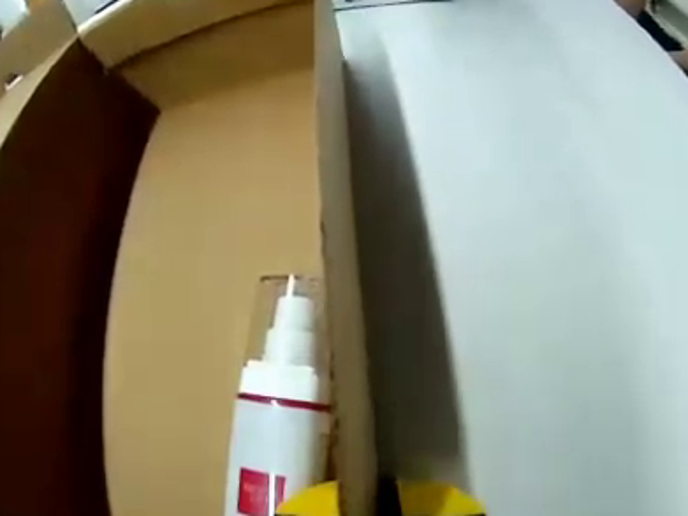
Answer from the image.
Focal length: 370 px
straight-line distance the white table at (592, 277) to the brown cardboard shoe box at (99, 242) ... 25 centimeters
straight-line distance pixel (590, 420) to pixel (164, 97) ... 30 centimeters
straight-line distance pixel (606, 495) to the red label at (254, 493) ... 13 centimeters
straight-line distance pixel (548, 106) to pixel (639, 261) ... 10 centimeters
